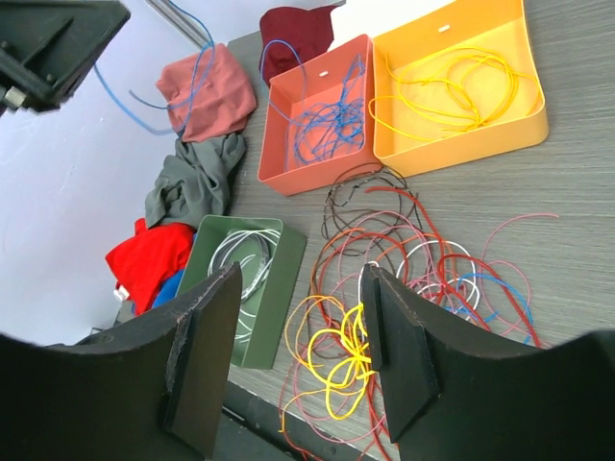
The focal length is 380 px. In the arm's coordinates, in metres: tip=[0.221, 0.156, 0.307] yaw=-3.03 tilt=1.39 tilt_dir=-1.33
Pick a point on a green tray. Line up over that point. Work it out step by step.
Green tray: pixel (270, 303)
Spot straight below the gripper: (483, 362)
Error right in the picture ≈ -0.237 m
Error up in the picture ≈ 0.088 m
Picture right, in the arm's axes = (cos(yaw), sin(yaw)) = (cos(-3.03), sin(-3.03)) = (-0.994, -0.111)
Picture up, in the arm's axes = (-sin(yaw), cos(yaw)) = (0.111, -0.994)
Move = error right * picture right + error up * picture up = -0.237 * (-0.994, -0.111) + 0.088 * (0.111, -0.994) = (0.245, -0.061) m
New position = tip + move = (0.221, 0.156) + (0.245, -0.061) = (0.466, 0.095) m
Length of the move = sqrt(0.245^2 + (-0.061)^2) = 0.252 m
Lined up before the move (within 0.02 m)? 0.252 >= 0.02, so no
